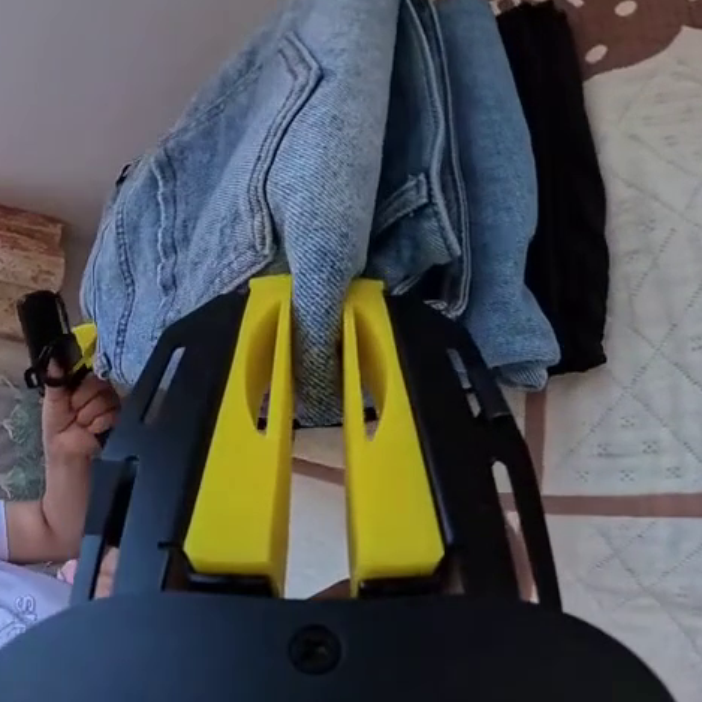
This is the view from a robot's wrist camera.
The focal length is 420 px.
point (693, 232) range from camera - 13 centimeters
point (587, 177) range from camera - 16 centimeters
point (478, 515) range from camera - 7 centimeters
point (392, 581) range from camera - 6 centimeters
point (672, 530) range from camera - 12 centimeters
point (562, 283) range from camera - 16 centimeters
